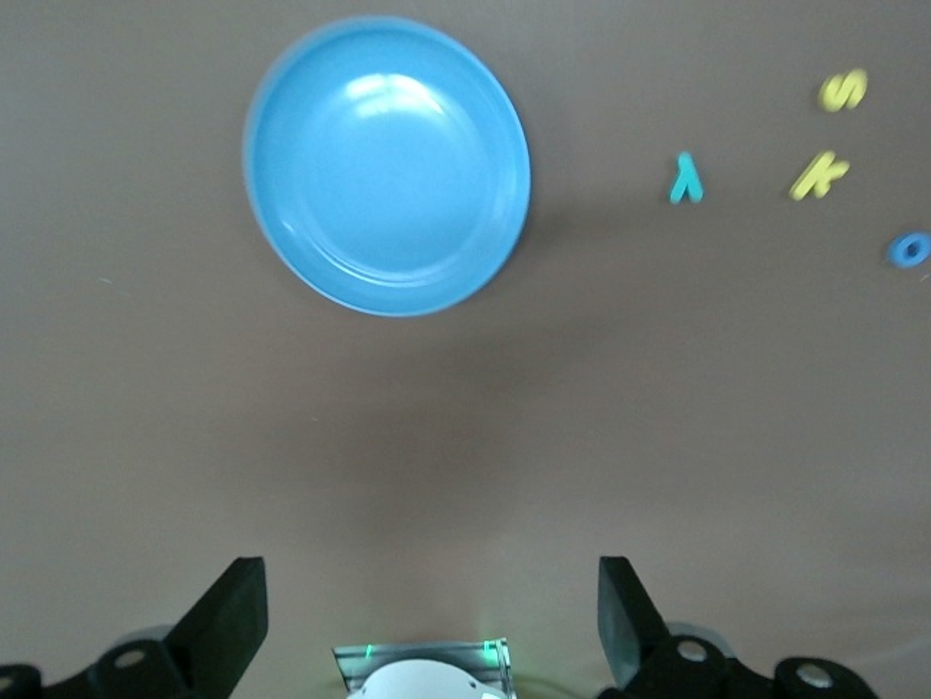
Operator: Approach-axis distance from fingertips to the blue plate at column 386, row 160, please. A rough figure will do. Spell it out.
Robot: twenty-six centimetres
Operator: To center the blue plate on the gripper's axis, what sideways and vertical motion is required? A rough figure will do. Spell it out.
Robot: five centimetres to the left; eighteen centimetres up
